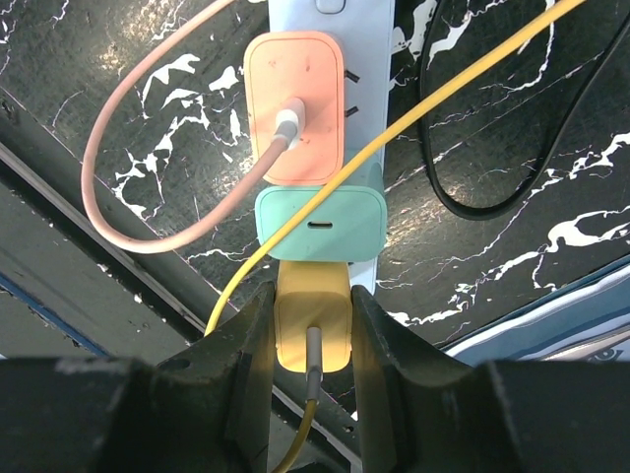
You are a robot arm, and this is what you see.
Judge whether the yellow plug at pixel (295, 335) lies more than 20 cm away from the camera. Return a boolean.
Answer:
False
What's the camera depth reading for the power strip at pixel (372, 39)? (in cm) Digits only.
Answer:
13.8
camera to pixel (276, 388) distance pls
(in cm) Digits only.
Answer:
28.4
